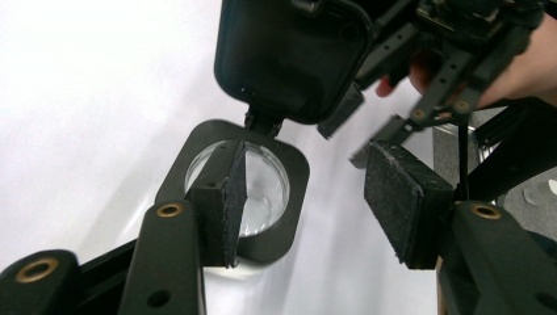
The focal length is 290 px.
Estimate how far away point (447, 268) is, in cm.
7.1
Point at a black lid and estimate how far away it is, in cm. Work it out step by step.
Location: (290, 54)
Edges: (216, 61), (361, 61)
Apparent size = 361 - 216 = 145 px
Real size: about 7.7 cm
Distance from the camera = focal length * real size / apparent size = 290 * 7.7 / 145 = 15.4 cm
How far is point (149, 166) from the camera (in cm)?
23.3
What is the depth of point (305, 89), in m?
0.156
